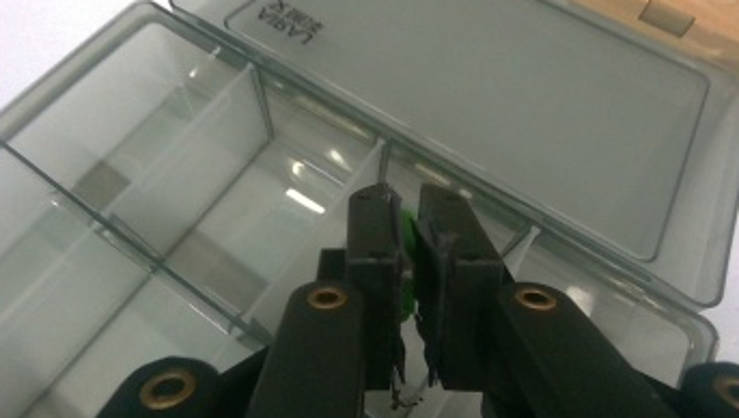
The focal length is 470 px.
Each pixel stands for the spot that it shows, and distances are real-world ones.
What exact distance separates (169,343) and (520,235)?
112 mm

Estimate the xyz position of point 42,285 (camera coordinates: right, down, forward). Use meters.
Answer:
(-0.081, 0.019, 0.114)

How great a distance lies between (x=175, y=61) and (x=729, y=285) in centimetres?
21.5

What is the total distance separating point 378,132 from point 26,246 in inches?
4.98

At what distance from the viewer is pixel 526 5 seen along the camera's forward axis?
210mm

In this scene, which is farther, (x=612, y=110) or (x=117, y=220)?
(x=612, y=110)

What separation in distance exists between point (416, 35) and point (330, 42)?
37 mm

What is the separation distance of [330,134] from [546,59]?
0.10 m

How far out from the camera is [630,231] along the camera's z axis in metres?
0.16

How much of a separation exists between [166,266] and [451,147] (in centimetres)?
10.8

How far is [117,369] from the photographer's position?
14.3 centimetres

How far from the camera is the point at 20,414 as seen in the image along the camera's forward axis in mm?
135

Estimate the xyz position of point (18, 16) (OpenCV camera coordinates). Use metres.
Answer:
(-0.156, -0.085, 0.200)

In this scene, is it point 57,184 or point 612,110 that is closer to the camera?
point 57,184

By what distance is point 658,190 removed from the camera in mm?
170

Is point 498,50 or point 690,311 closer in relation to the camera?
point 690,311

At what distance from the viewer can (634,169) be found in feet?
0.57

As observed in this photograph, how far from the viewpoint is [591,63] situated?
0.20 meters

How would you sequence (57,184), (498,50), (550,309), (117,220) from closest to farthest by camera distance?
(550,309), (117,220), (57,184), (498,50)

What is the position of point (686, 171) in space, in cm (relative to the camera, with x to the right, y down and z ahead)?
(11.6, -1.4, 17.3)

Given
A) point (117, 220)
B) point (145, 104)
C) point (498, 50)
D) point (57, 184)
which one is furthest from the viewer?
point (498, 50)

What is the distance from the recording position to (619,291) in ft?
0.42

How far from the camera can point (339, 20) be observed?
19.2 cm
